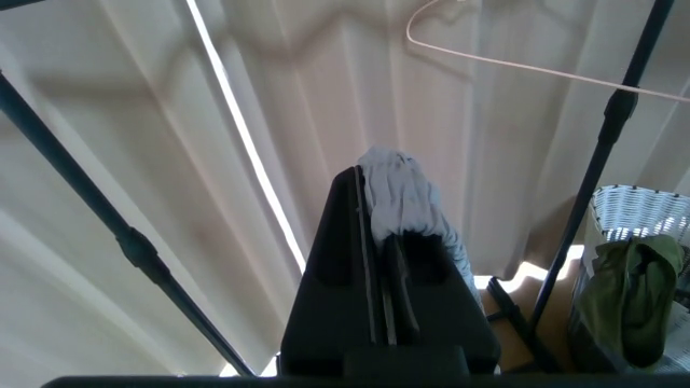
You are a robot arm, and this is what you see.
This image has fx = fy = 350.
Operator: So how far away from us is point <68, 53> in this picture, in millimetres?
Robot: 449 mm, roughly.
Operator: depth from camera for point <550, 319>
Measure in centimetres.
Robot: 107.2 cm or so.
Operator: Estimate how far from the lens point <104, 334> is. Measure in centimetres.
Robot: Maybe 87.3 cm.
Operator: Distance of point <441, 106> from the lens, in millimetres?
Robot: It's roughly 656 mm from the lens.
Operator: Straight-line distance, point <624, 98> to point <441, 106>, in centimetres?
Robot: That's roughly 27.2 cm.
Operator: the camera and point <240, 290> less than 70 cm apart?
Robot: nope
